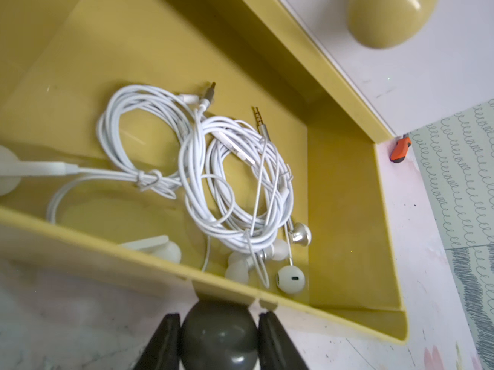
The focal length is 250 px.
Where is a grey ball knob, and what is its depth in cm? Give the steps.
Pixel: (217, 341)
Edge pixels: (179, 346), (256, 346)
Size in the image = 256 − 179 = 77 px
True size ≈ 2.5 cm
Distance = focal length × true size ÷ size in the image = 250 × 2.5 ÷ 77 = 8.1 cm
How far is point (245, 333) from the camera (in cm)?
8.2
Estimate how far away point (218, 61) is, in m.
0.178
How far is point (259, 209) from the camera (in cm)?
16.8
